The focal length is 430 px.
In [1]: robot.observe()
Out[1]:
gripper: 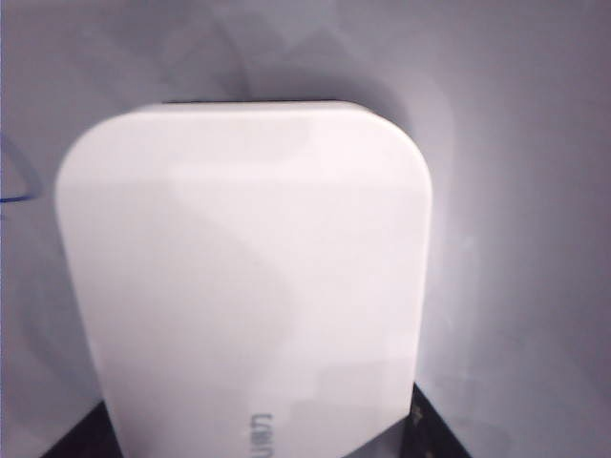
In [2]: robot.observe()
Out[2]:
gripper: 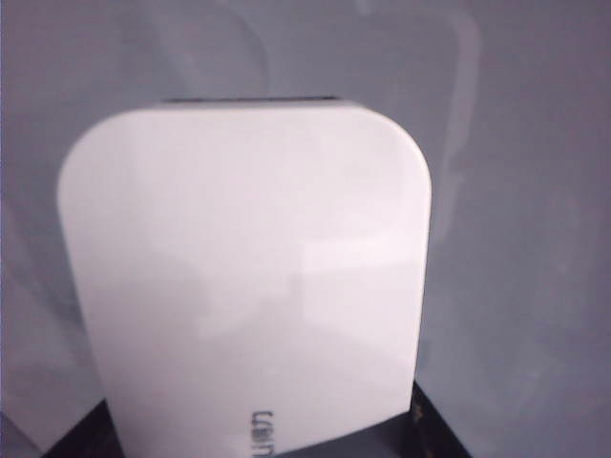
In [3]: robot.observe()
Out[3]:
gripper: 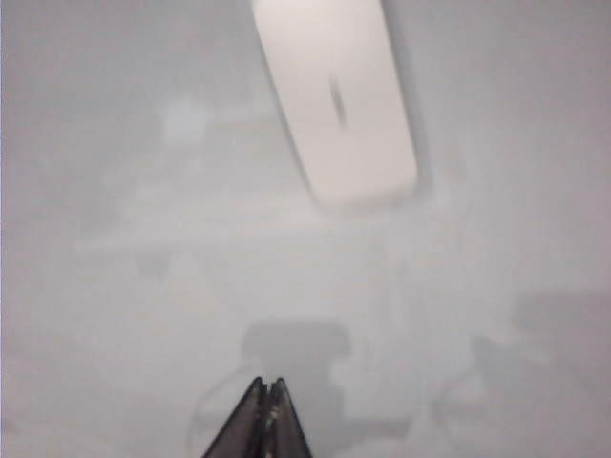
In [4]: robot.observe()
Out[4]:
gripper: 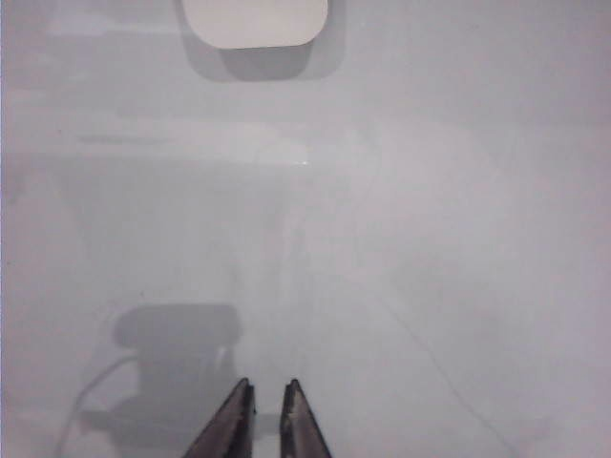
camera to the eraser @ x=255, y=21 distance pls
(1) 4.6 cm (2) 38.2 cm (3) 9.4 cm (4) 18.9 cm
(4) 18.9 cm

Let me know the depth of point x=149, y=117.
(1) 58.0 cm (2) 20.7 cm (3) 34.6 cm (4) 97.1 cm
(2) 20.7 cm

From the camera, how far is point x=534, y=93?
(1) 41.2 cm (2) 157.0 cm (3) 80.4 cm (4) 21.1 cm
(4) 21.1 cm

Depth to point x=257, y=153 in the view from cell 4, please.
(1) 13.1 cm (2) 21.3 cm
(2) 21.3 cm

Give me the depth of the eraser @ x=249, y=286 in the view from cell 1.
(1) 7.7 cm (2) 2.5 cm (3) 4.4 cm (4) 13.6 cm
(1) 7.7 cm

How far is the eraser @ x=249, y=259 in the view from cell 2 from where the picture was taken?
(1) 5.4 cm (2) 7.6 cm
(2) 7.6 cm

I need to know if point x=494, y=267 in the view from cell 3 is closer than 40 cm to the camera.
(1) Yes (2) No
(1) Yes

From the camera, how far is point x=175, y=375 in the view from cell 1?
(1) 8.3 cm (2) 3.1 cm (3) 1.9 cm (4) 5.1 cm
(1) 8.3 cm

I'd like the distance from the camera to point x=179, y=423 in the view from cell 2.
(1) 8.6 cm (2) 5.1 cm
(1) 8.6 cm

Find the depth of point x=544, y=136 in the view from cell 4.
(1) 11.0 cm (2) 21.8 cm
(2) 21.8 cm

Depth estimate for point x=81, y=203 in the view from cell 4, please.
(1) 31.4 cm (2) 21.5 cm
(2) 21.5 cm

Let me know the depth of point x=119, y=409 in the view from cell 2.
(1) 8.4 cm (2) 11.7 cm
(1) 8.4 cm

